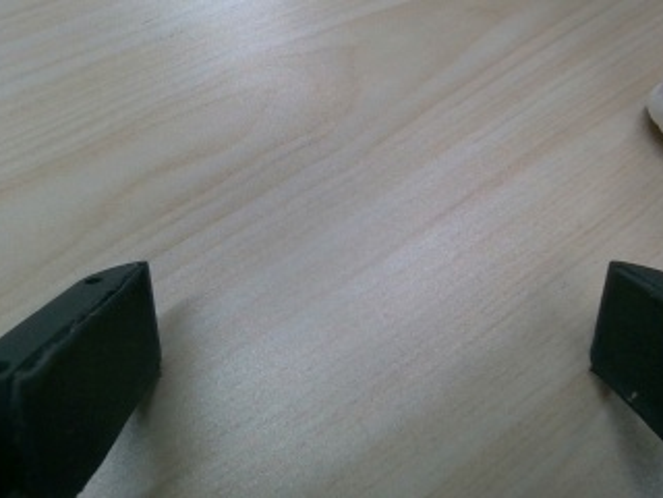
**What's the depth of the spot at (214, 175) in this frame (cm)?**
The camera is 12 cm from the spot at (214, 175).

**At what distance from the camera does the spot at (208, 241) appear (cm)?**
11 cm from the camera.

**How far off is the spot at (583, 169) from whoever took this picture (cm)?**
12 cm, roughly.

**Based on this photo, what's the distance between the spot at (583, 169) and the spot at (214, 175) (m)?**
Around 0.10 m.

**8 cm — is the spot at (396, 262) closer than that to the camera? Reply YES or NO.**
NO

